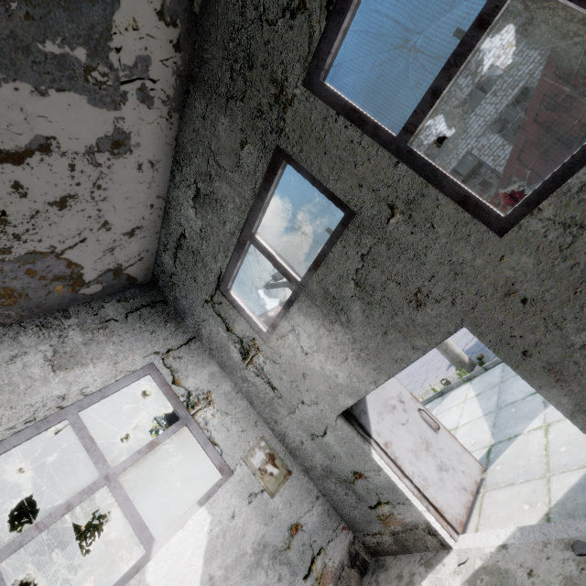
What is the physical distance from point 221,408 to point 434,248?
4.67m

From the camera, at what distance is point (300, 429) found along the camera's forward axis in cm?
510

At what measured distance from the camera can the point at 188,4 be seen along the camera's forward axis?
345cm

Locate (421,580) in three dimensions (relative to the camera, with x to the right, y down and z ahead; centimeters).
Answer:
(171, 381, 389)

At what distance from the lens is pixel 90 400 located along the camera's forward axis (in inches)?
188

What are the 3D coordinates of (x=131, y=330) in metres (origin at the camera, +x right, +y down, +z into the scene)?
(-3.19, 0.75, 5.79)

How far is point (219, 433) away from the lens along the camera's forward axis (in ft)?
17.3

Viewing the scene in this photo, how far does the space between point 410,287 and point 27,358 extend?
19.3 ft

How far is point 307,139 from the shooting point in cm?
327

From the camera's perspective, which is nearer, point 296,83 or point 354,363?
point 296,83

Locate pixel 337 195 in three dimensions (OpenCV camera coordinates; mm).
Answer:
(495, -1087, 3266)

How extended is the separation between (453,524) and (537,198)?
4309 millimetres

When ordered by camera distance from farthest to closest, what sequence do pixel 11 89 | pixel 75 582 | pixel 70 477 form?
pixel 75 582 > pixel 70 477 > pixel 11 89

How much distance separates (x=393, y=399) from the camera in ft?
16.0

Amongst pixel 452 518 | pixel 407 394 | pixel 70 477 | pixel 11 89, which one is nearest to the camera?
pixel 11 89

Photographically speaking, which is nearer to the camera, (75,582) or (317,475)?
(317,475)

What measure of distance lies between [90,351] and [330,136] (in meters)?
5.27

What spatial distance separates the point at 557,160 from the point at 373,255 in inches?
344

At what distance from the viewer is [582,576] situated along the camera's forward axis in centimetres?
261

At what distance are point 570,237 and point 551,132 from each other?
27.5ft

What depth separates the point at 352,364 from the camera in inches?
154

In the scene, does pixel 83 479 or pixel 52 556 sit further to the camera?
pixel 52 556

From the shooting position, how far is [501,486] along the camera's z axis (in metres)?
4.27
